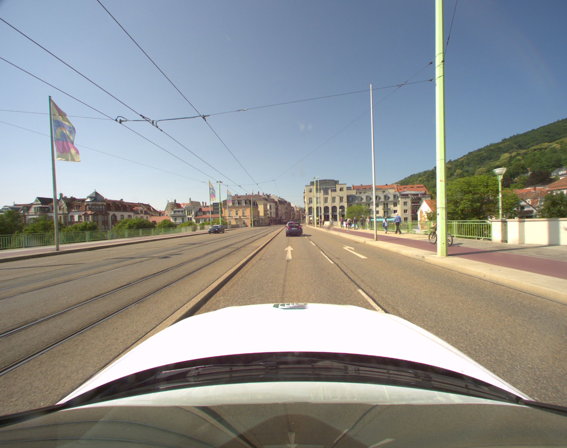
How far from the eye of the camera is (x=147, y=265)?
7.57 meters

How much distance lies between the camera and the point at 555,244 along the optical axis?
337 inches

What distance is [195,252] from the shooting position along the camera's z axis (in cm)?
1066

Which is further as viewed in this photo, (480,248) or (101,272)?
(480,248)

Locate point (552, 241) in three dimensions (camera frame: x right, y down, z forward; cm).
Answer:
(1079, 76, 865)

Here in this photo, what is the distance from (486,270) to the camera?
5324 millimetres

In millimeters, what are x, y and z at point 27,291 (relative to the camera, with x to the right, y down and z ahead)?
(-6048, 1570, 4941)

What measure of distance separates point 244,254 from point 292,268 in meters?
3.21

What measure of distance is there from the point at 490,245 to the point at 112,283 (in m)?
13.7

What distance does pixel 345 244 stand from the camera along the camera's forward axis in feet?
46.1

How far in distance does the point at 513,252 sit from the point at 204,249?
528 inches

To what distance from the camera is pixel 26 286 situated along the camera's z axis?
17.3ft

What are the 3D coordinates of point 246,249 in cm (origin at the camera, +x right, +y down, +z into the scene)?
(-220, 141, 1129)

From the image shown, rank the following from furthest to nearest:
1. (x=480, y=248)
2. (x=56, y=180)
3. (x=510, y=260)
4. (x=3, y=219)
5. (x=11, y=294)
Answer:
1. (x=3, y=219)
2. (x=56, y=180)
3. (x=480, y=248)
4. (x=510, y=260)
5. (x=11, y=294)

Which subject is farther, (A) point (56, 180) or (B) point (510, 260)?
(A) point (56, 180)

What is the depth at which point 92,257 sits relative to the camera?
36.6 feet

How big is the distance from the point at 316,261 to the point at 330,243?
21.8 feet

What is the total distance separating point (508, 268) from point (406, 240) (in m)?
7.45

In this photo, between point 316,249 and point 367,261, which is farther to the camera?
point 316,249

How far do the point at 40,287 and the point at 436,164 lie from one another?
12.3m

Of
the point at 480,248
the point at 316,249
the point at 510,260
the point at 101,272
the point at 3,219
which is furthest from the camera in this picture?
the point at 3,219

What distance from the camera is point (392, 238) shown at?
47.7 feet

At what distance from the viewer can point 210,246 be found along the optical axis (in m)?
13.2
